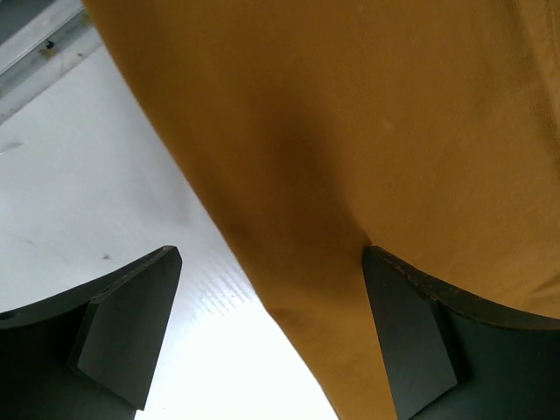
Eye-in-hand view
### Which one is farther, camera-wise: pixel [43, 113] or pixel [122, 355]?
pixel [43, 113]

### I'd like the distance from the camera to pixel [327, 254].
15.7 centimetres

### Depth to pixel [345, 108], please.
13.5 centimetres

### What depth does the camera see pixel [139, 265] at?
11.7 centimetres

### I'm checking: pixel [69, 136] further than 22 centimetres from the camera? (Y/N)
N

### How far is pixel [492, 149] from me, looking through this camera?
14.8 centimetres

